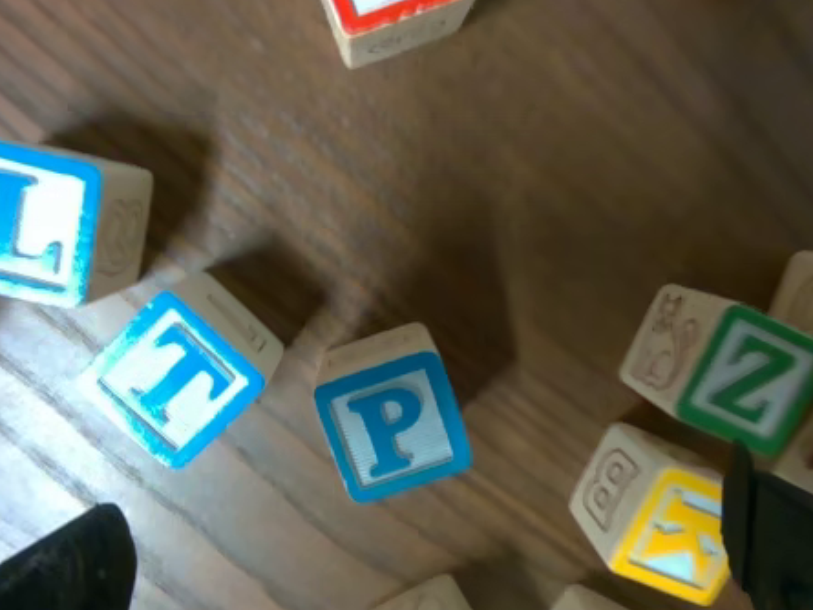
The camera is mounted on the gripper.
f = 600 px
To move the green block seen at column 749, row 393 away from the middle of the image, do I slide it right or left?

right

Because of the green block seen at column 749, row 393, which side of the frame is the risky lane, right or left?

right

